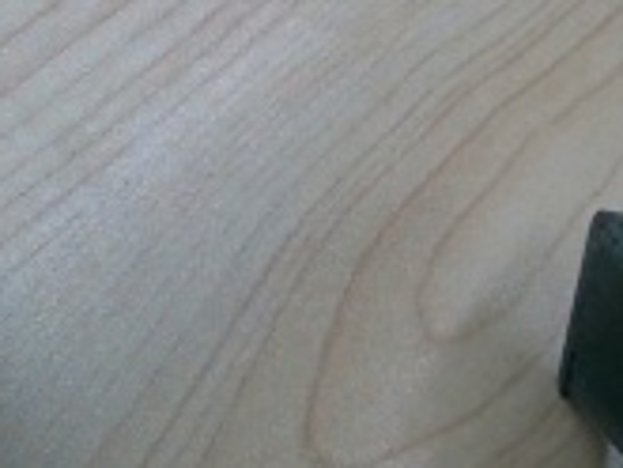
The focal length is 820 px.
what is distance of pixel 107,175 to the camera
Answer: 111 millimeters.
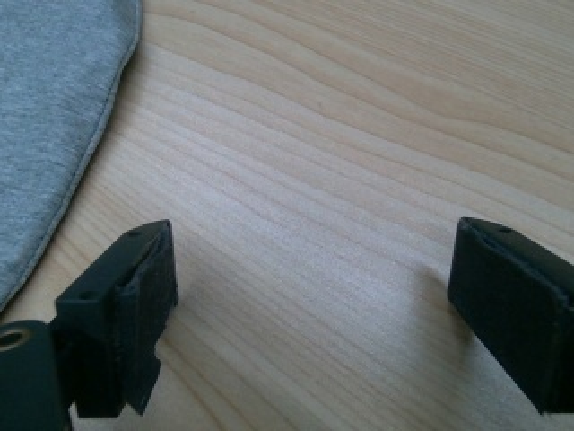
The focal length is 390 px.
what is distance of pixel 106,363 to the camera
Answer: 61 millimeters.
